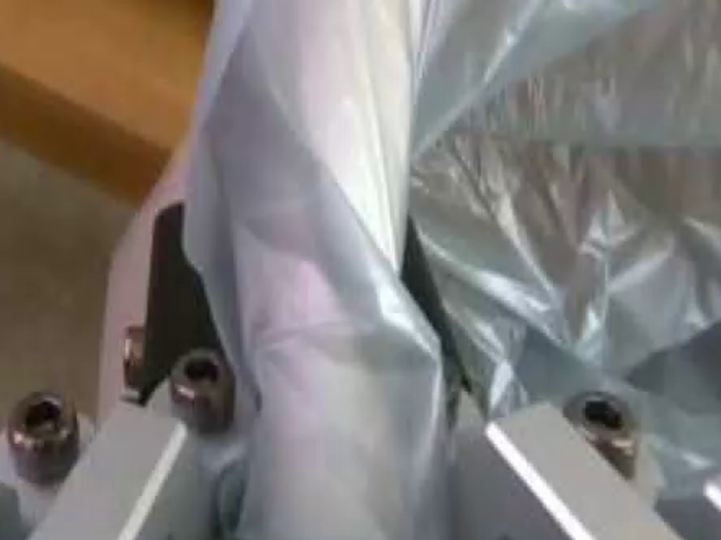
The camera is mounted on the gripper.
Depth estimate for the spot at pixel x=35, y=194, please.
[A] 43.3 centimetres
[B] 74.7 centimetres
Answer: [A] 43.3 centimetres
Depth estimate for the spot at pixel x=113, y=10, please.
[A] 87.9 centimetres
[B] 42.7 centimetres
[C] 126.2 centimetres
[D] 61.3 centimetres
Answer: [B] 42.7 centimetres
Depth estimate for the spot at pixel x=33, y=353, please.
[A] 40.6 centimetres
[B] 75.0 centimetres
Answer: [A] 40.6 centimetres
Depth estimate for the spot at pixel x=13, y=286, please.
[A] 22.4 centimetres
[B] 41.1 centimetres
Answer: [B] 41.1 centimetres
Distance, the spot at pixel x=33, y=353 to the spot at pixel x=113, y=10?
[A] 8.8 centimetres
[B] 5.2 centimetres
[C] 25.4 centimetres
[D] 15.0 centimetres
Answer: [D] 15.0 centimetres
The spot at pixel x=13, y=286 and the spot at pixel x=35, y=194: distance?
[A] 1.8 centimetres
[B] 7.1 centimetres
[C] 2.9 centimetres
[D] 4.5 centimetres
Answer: [D] 4.5 centimetres
